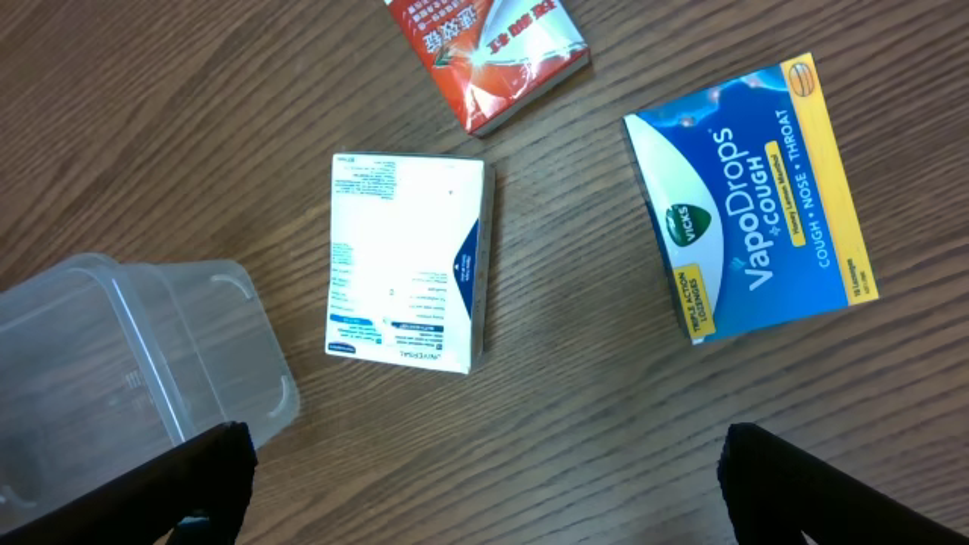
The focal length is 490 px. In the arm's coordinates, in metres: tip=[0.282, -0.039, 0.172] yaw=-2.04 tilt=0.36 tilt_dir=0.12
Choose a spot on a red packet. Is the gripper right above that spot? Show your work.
Red packet: at (500, 47)
Spot straight below the gripper: (550, 293)
Offset right in the picture ≈ -0.024 m
Offset up in the picture ≈ 0.123 m
Picture right, in the arm's axes = (cos(yaw), sin(yaw)) = (cos(-2.04), sin(-2.04)) = (-0.452, -0.892)
Picture up, in the arm's axes = (-sin(yaw), cos(yaw)) = (0.892, -0.452)
Move = offset right × picture right + offset up × picture up = -0.024 × (-0.452, -0.892) + 0.123 × (0.892, -0.452) = (0.121, -0.034) m
Goal = tip + move = (0.282, -0.039) + (0.121, -0.034) = (0.403, -0.073) m
Distance to move = √(0.121² + (-0.034)²) = 0.126 m
Lined up (within 0.02 m)? 0.126 ≥ 0.02, so no
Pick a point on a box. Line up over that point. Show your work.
Box: at (735, 146)
Spot straight below the gripper: (550, 293)
Offset right in the picture ≈ 0.082 m
Offset up in the picture ≈ 0.075 m
Picture right, in the arm's axes = (cos(yaw), sin(yaw)) = (cos(-2.04), sin(-2.04)) = (-0.452, -0.892)
Picture up, in the arm's axes = (-sin(yaw), cos(yaw)) = (0.892, -0.452)
Move = offset right × picture right + offset up × picture up = 0.082 × (-0.452, -0.892) + 0.075 × (0.892, -0.452) = (0.030, -0.107) m
Goal = tip + move = (0.282, -0.039) + (0.030, -0.107) = (0.312, -0.146) m
Distance to move = √(0.030² + (-0.107)²) = 0.111 m
Lined up to begin with (within 0.02 m)? 0.111 ≥ 0.02, so no
